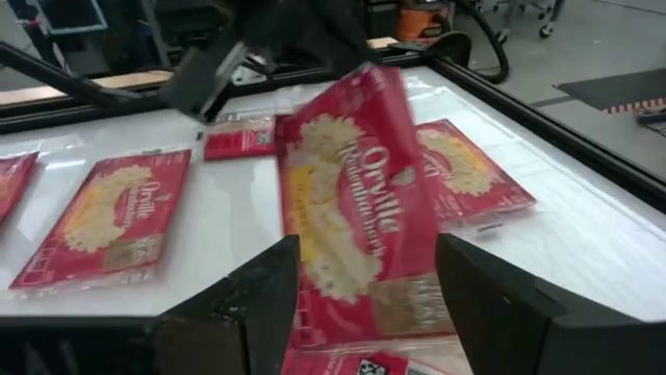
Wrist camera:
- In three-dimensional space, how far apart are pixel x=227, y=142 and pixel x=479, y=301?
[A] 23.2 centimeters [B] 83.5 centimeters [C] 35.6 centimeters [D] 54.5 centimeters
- C
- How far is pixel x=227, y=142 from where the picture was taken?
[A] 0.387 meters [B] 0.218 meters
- A
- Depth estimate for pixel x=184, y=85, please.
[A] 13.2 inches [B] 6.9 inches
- B
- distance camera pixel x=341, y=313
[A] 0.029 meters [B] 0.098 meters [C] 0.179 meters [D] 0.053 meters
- C
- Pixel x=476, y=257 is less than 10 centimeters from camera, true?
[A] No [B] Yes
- B
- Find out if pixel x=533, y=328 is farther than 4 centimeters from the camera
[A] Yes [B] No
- A
